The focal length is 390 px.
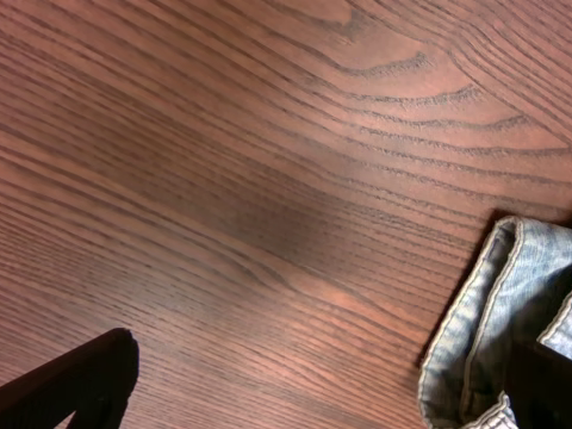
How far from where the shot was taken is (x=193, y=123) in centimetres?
18.5

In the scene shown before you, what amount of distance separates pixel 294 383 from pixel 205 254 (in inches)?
3.61

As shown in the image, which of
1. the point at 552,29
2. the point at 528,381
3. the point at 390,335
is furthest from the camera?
the point at 390,335

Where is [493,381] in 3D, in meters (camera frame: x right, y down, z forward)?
(0.121, 0.098, 0.213)

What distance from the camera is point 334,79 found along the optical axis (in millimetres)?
180

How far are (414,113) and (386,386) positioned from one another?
0.514ft

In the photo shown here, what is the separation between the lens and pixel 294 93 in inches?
7.14

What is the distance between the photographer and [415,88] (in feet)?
0.592

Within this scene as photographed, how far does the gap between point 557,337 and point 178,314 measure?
0.214 meters

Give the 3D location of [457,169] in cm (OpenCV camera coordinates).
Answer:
(8.8, -2.3, 19.0)

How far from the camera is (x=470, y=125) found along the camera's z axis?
185mm

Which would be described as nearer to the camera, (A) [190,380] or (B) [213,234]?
(B) [213,234]

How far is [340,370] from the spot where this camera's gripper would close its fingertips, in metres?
0.139

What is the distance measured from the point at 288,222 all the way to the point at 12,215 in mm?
131

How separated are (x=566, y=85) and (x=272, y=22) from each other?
0.484 ft

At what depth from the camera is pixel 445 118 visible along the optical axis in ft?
0.603

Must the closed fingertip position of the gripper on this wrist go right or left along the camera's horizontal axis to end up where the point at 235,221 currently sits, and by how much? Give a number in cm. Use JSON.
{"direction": "left", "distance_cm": 3.3}

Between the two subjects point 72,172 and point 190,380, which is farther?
point 190,380

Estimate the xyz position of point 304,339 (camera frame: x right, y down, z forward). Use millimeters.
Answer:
(11, 69, 215)

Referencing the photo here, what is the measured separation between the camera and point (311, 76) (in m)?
0.179

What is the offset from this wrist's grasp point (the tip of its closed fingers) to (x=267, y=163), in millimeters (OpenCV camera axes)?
(-17, -58, 95)

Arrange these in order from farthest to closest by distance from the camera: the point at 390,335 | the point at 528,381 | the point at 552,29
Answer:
the point at 390,335, the point at 552,29, the point at 528,381

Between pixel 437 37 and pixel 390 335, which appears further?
pixel 390 335

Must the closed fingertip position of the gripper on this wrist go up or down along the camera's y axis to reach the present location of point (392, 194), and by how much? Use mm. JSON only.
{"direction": "up", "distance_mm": 44}

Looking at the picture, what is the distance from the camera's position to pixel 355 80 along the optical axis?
180 millimetres

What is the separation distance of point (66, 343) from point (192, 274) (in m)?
0.078

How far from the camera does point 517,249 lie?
188 millimetres
